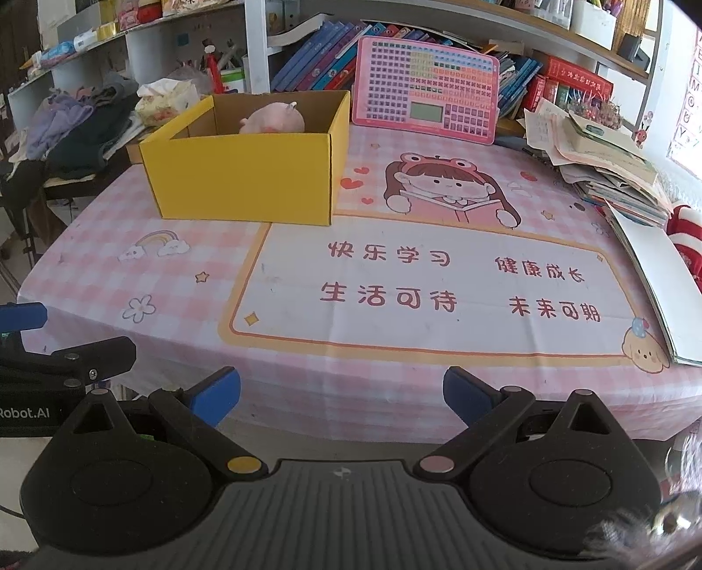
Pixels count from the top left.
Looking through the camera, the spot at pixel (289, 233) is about 15.1 inches away.
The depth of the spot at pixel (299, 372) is 10.6 inches.
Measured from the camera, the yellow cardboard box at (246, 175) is 13.6 inches away.
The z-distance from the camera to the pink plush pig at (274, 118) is 16.5 inches.
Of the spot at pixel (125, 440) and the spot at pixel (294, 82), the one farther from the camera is the spot at pixel (294, 82).
